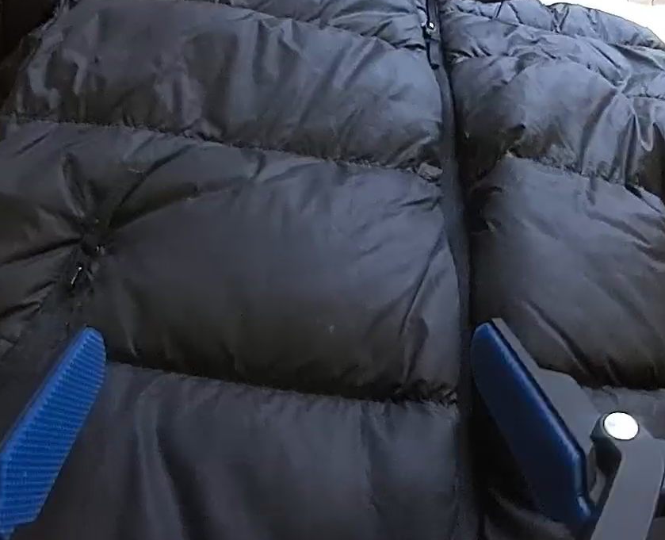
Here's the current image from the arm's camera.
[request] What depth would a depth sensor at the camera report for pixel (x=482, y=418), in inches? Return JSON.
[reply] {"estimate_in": 6.1}
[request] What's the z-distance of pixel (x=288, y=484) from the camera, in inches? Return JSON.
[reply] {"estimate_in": 5.1}
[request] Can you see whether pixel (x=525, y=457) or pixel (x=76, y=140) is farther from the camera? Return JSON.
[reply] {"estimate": "pixel (x=76, y=140)"}
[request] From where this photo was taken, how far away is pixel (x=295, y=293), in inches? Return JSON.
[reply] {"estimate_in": 6.4}
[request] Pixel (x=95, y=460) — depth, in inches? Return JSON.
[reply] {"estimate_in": 4.9}
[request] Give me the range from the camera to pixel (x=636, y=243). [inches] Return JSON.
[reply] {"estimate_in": 7.0}
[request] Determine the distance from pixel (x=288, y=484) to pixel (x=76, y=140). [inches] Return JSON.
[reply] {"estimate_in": 6.4}
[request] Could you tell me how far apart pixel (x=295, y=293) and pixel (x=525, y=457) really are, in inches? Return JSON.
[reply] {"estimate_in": 3.7}
